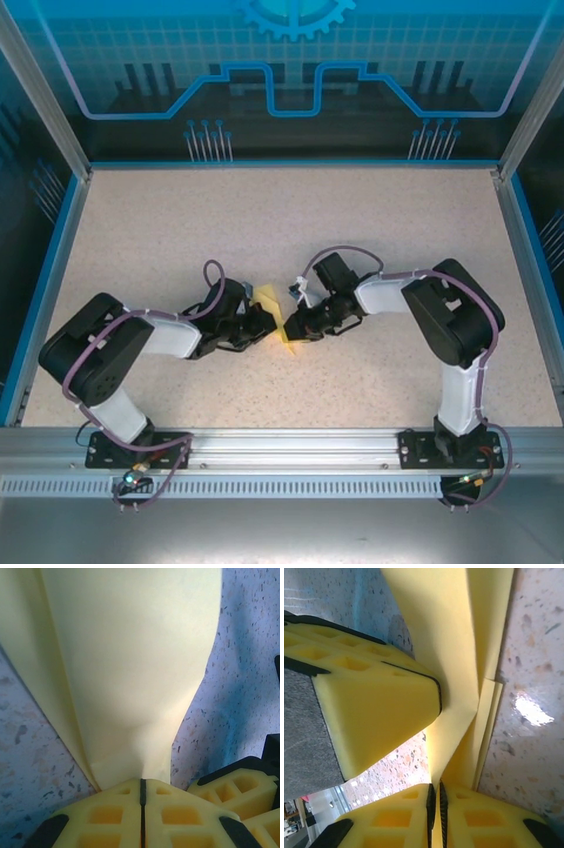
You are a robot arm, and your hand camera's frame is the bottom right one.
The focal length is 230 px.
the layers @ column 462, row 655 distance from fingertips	0.056 metres
